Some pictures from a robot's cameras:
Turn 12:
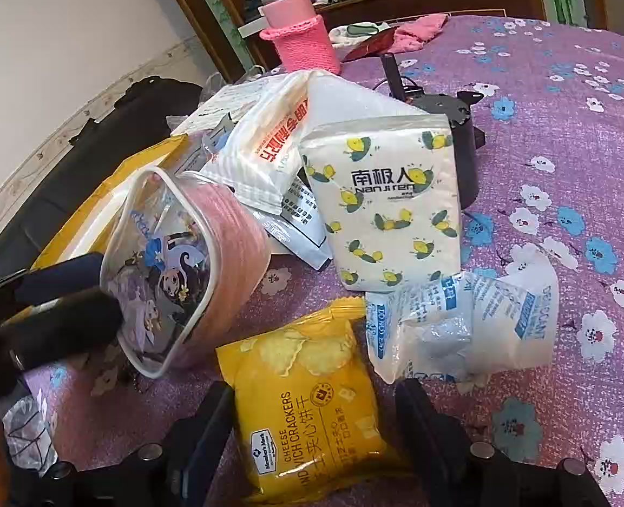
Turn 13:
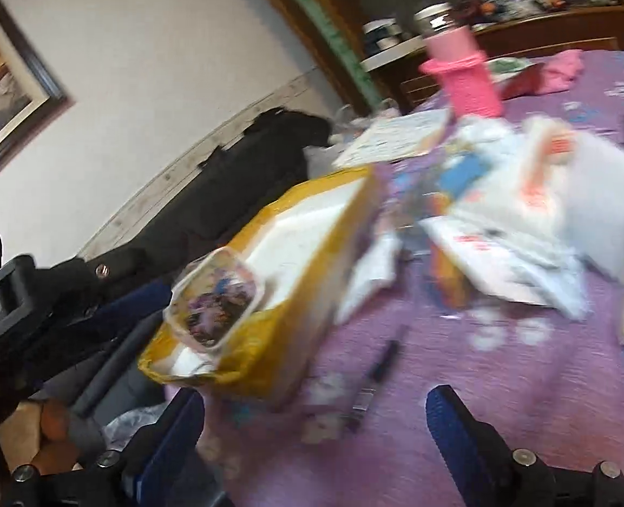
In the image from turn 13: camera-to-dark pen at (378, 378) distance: 19 centimetres
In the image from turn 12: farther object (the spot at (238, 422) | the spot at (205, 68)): the spot at (205, 68)
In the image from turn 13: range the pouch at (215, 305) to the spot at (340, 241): 13 centimetres
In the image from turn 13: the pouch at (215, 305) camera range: 31 centimetres
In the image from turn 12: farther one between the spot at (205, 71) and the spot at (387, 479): the spot at (205, 71)
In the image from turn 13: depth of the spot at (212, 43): 150 centimetres
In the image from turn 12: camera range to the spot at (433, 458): 6 centimetres
